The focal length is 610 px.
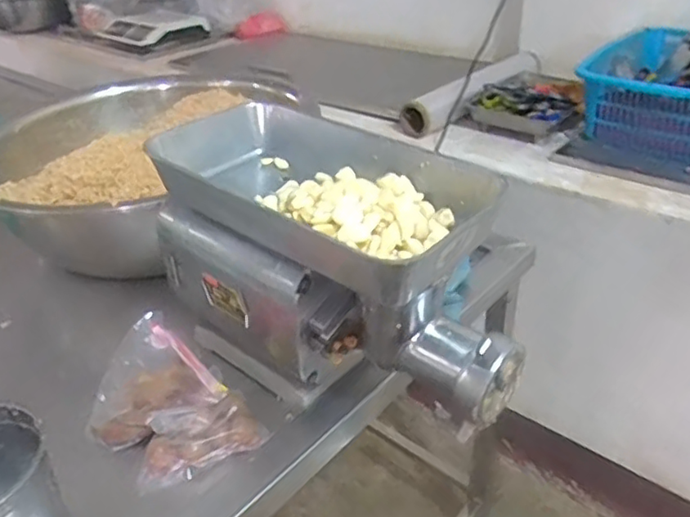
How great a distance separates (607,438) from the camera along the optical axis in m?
1.389

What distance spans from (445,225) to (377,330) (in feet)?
0.428

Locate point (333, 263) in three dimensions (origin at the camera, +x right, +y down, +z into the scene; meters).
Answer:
(-0.011, 0.005, 0.554)

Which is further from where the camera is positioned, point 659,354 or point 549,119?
point 549,119

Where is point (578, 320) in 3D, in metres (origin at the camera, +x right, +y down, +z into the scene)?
(0.477, 0.126, 1.249)

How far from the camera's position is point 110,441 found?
0.688 m

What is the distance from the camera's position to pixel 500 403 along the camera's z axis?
0.614 meters

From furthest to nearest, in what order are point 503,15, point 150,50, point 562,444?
point 150,50 → point 503,15 → point 562,444

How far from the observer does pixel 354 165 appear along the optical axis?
729 millimetres

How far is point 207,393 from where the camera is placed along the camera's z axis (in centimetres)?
66.2

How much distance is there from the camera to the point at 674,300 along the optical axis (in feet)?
3.769

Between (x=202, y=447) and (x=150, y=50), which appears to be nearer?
(x=202, y=447)

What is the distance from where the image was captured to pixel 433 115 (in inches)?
56.98

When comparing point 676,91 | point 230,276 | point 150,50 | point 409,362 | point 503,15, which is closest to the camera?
point 409,362

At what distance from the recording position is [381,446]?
1.654 m

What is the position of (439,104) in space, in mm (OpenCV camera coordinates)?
(222, -363, 1437)

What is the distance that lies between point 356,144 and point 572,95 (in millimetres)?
947

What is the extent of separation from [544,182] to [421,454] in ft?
2.257

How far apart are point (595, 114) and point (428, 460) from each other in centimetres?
86.6

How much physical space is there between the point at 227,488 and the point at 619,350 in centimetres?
87.8

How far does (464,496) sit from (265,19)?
6.725 ft

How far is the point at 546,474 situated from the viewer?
5.093ft

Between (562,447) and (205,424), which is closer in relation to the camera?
(205,424)
